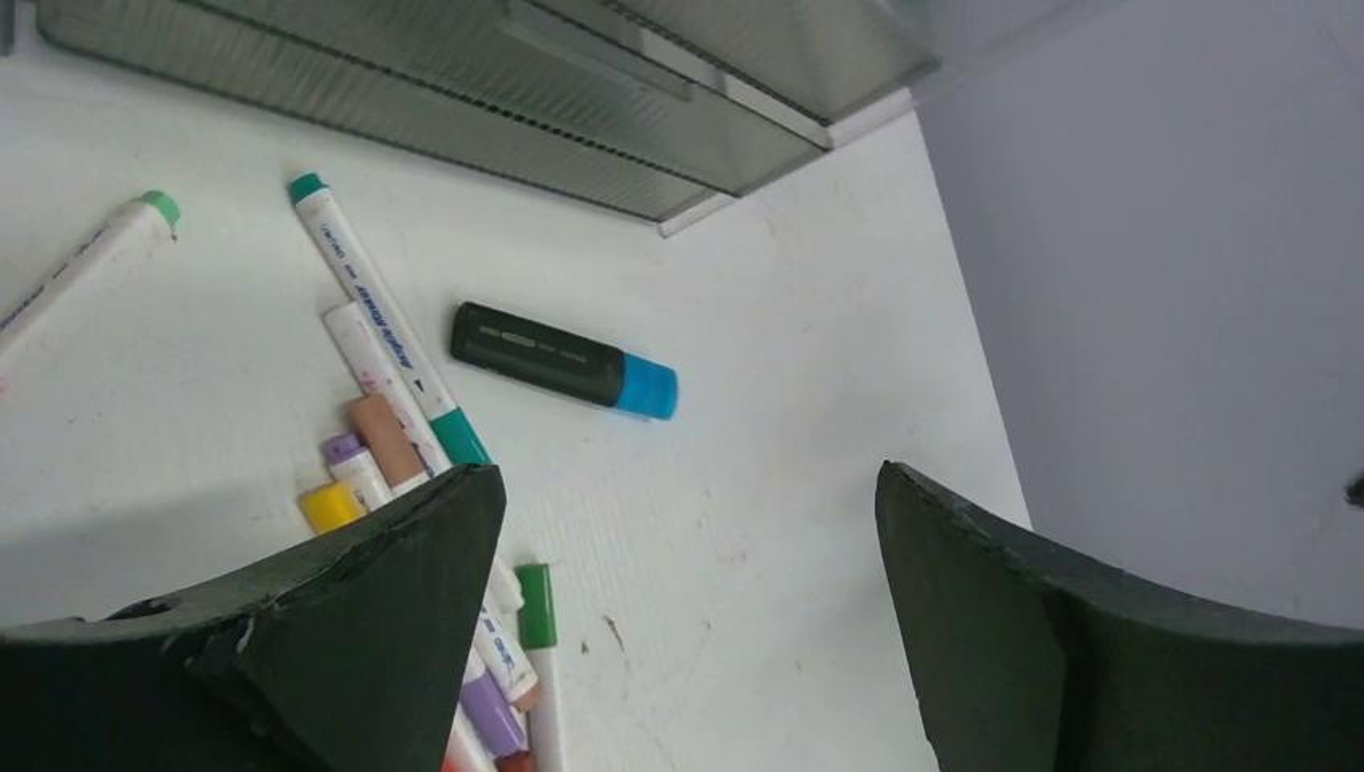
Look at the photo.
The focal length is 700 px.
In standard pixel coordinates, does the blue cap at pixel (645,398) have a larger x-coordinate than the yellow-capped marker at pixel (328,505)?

yes

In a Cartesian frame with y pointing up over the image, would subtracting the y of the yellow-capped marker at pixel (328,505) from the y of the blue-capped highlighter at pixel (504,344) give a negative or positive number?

positive

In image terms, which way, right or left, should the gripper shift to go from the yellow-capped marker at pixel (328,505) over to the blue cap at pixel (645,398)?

right

